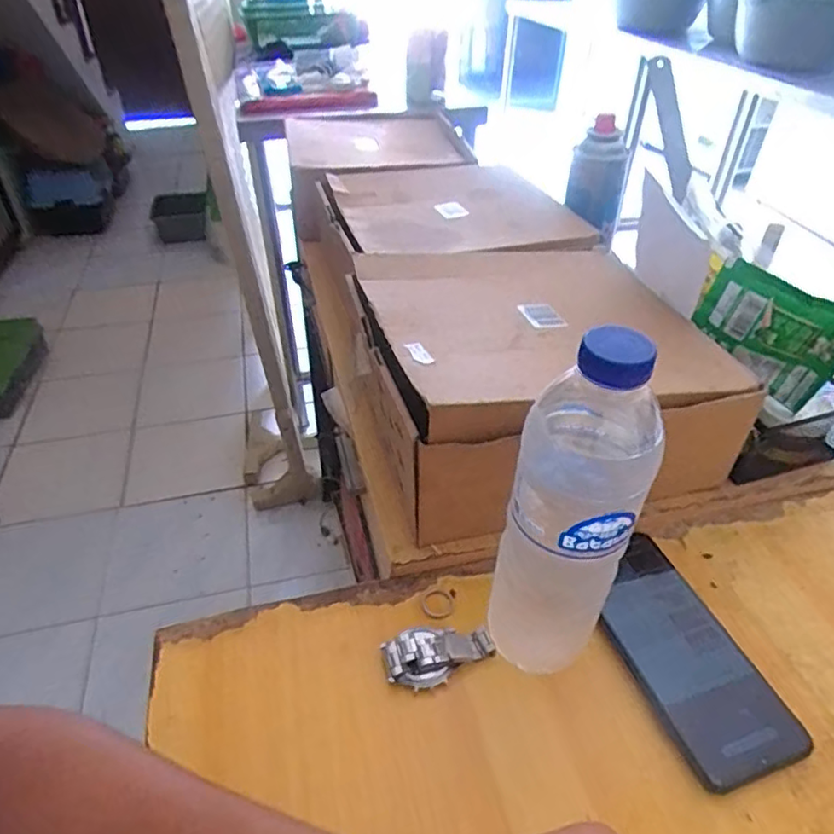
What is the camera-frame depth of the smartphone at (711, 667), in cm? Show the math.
Edges: (627, 548), (798, 762)
True size across the line of sight ≈ 17.3 cm
Size in pixels = √((798 − 627)² + (762 − 548)²) = 274 px
Focal length ≈ 610 px
Distance from the camera = focal length × true size / size in pixels = 610 × 17.3 / 274 = 38.5 cm
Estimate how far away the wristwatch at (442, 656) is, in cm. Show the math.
Edges: (384, 670), (493, 642)
True size across the line of sight ≈ 7.0 cm
Size in pixels = √((493 − 384)² + (670 − 642)²) = 113 px
Distance from the camera = focal length × true size / size in pixels = 610 × 7.0 / 113 = 37.8 cm
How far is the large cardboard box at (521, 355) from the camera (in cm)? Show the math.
Edges: (378, 397), (763, 397)
True size across the line of sight ≈ 32.8 cm
Size in pixels = 763 − 378 = 385 px
Distance from the camera = focal length × true size / size in pixels = 610 × 32.8 / 385 = 52.0 cm
